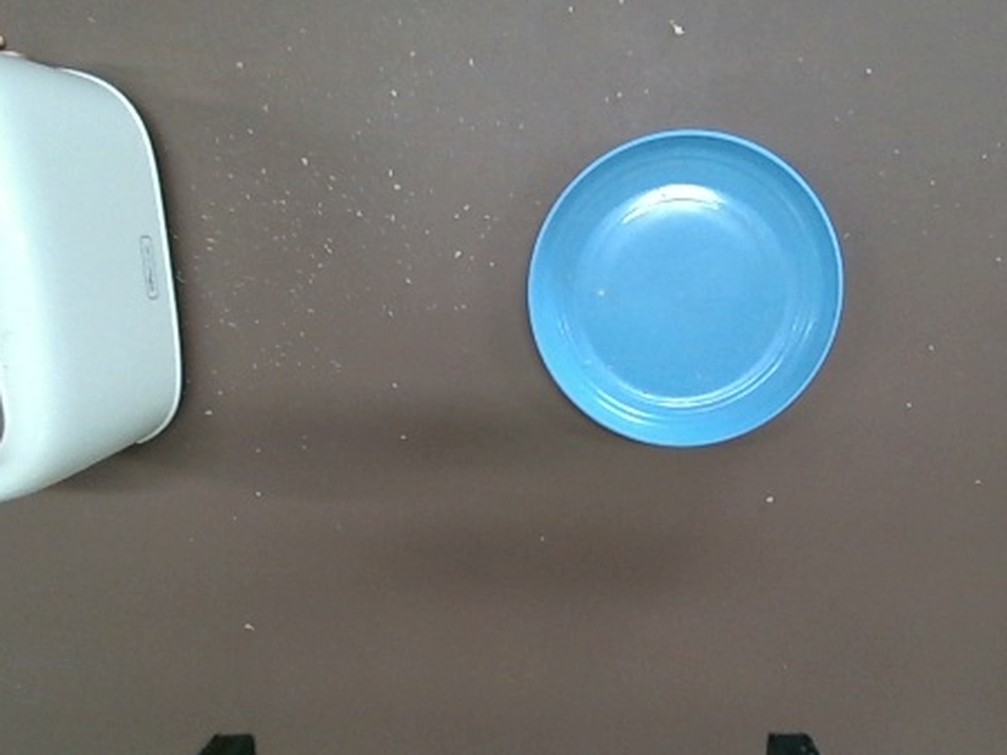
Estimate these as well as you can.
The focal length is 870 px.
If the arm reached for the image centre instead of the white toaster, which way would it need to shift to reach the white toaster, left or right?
left
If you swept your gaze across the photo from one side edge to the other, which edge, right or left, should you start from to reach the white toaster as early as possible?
left
